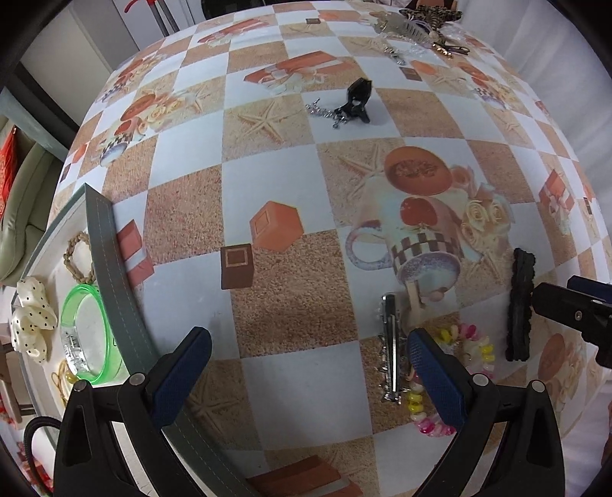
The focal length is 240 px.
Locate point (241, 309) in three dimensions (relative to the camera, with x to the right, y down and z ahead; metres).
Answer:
(-0.038, 0.027, 0.128)

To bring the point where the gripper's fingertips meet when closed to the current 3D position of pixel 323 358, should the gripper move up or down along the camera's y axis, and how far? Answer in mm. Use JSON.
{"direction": "down", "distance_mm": 18}

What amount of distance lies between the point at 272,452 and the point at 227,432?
31 millimetres

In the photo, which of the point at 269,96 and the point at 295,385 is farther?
the point at 269,96

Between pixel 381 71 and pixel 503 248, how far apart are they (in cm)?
19.7

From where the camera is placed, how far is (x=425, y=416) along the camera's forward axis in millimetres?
109

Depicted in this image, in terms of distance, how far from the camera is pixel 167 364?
0.245 ft

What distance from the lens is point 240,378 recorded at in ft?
0.39

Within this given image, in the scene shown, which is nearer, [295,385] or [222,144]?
[295,385]

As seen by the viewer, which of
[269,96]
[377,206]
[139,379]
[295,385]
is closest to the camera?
[139,379]

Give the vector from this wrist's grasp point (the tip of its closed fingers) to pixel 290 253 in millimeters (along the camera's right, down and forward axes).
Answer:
(-10, -39, 3)

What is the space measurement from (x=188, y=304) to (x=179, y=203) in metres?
0.07

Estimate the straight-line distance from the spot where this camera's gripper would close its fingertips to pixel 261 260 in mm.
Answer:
44

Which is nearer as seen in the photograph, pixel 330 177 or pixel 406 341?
pixel 406 341

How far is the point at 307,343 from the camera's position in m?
0.12

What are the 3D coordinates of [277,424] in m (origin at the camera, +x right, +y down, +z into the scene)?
(-0.018, 0.095, 0.113)

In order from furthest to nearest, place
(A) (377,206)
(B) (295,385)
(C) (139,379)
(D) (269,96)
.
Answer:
(D) (269,96) > (A) (377,206) > (B) (295,385) > (C) (139,379)

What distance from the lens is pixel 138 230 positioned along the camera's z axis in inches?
5.57

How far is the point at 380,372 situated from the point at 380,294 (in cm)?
4.5

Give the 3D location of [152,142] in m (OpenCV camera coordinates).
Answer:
(-0.143, -0.109, 0.160)

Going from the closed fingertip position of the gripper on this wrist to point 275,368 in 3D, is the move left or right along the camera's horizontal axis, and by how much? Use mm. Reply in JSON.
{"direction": "left", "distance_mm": 18}

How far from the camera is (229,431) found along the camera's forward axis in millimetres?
111

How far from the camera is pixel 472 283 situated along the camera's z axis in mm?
126

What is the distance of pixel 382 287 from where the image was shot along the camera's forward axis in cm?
12.8

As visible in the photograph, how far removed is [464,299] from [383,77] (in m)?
0.21

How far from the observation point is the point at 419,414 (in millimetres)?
109

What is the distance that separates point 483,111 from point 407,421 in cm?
29.1
